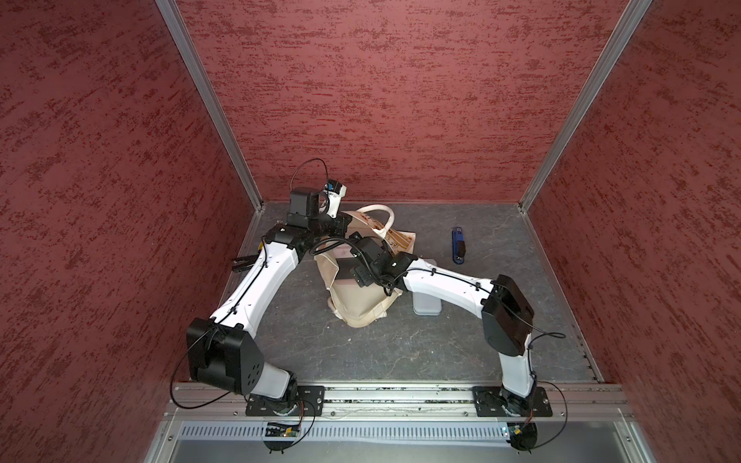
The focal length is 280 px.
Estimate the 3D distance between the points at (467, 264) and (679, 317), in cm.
54.3
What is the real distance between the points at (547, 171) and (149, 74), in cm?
130.5
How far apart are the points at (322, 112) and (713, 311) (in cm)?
109.6
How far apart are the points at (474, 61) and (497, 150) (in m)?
0.349
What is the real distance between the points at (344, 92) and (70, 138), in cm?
64.4
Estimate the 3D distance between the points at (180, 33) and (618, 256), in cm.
135.7
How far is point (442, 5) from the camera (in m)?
0.713
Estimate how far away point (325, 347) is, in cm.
84.8
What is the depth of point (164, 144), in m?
0.729
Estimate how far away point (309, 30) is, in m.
0.754
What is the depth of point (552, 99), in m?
0.911
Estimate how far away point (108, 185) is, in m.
0.577
